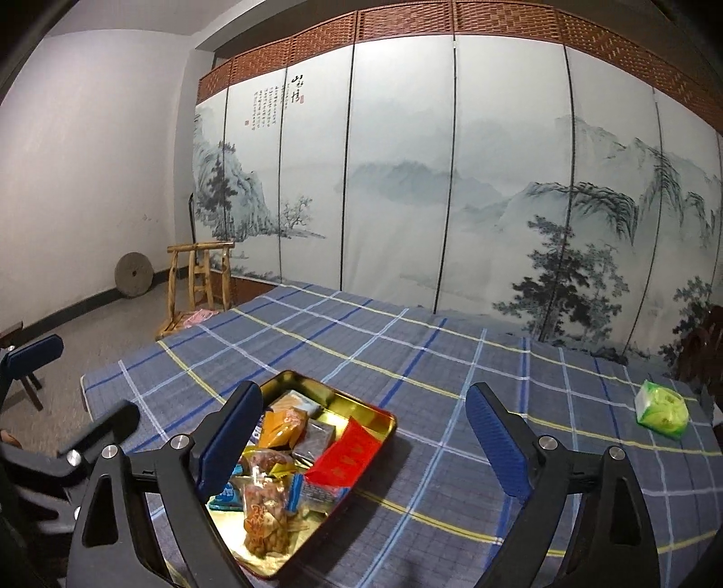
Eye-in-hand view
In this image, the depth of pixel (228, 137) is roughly 1.48 metres.
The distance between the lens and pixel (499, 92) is 0.76 metres.
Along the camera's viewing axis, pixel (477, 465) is 0.28 metres out.
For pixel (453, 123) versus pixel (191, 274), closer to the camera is pixel (453, 123).
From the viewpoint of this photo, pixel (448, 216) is 1.06 metres away.
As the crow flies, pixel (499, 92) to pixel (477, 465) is 1.21 metres.
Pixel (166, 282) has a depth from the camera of 2.65 metres.
